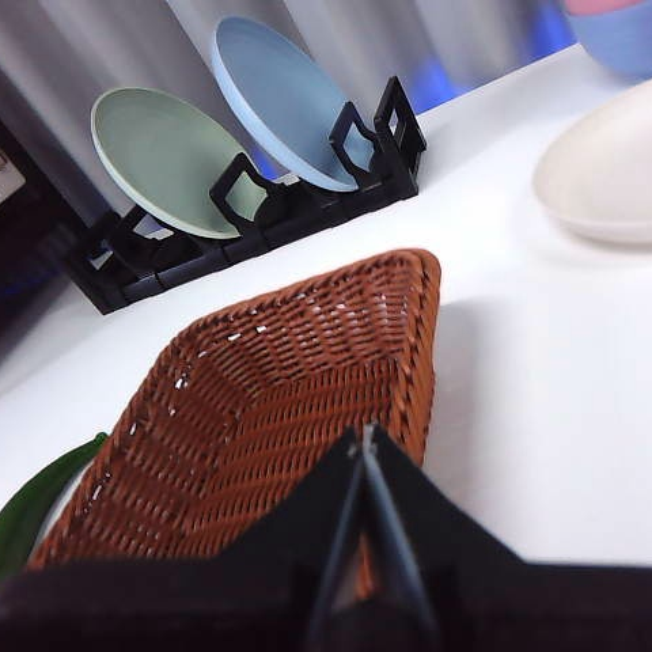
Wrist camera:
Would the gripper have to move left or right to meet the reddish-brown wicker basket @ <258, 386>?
left
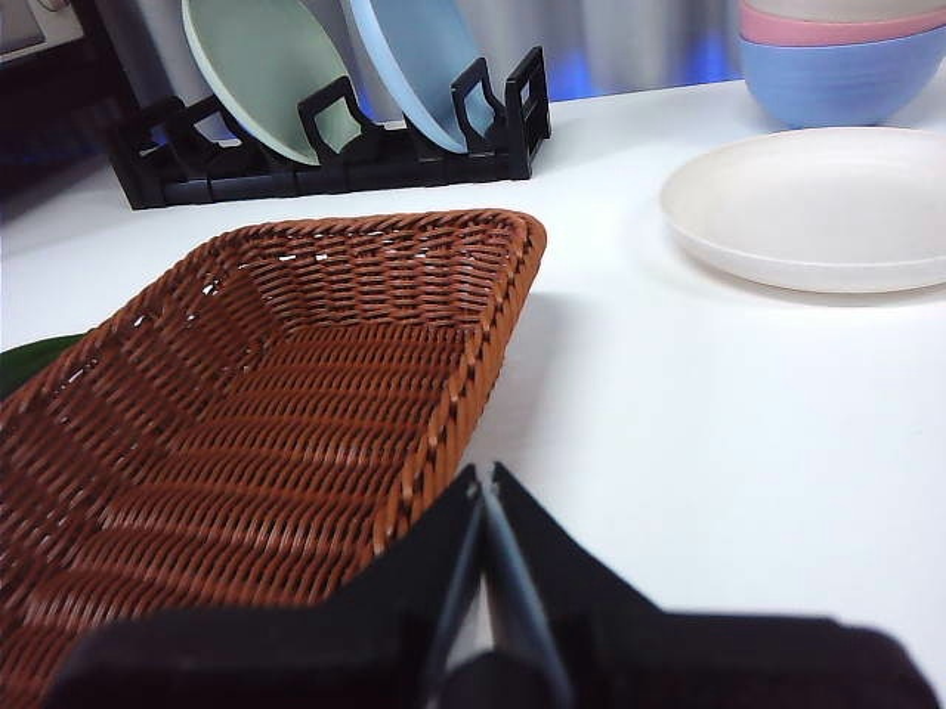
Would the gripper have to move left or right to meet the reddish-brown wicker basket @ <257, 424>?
left
